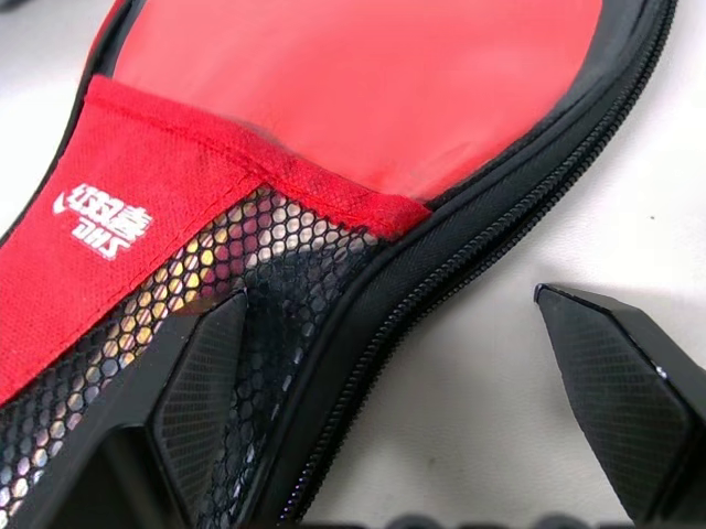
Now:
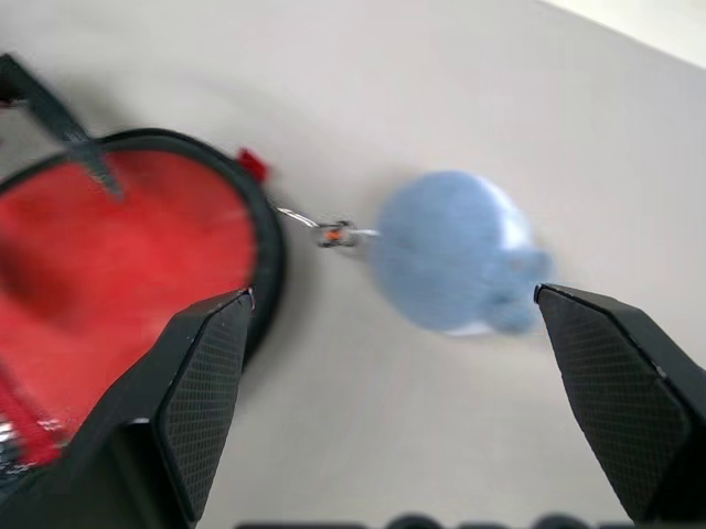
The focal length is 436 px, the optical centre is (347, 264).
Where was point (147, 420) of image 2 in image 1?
on the gripper
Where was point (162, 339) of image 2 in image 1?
on the gripper
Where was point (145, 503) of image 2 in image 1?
on the gripper
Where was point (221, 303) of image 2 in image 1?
on the gripper
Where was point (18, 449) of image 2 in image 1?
out of view
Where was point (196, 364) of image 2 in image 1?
on the gripper
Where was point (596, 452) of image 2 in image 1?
on the gripper
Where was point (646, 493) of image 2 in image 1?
on the gripper
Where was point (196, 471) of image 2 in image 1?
on the gripper
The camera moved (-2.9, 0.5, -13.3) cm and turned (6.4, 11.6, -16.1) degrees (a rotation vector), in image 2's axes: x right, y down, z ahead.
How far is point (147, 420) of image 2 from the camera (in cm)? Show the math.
Same point in image 1: it moves with the camera, so can't triangulate
Depth: about 5.8 cm
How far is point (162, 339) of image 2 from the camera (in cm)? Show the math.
Same point in image 1: it moves with the camera, so can't triangulate
Depth: about 7.3 cm
